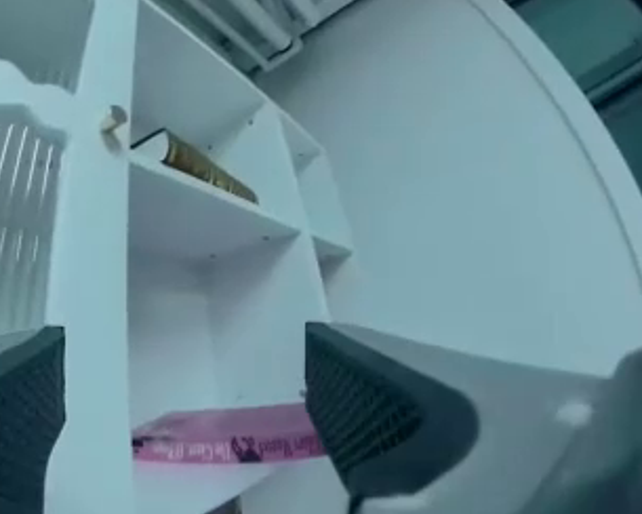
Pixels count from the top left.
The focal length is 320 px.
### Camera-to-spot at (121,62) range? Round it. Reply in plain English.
The distance between the lens and the spot at (121,62) is 9 inches.

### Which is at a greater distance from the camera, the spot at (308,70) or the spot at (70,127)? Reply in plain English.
Of the spot at (308,70) and the spot at (70,127), the more remote from the camera is the spot at (308,70).

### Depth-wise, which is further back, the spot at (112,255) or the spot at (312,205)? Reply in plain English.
Of the two, the spot at (112,255) and the spot at (312,205), the farther is the spot at (312,205).

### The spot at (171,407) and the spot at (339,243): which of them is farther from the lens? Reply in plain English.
For the spot at (171,407) versus the spot at (339,243), the deeper object is the spot at (339,243).

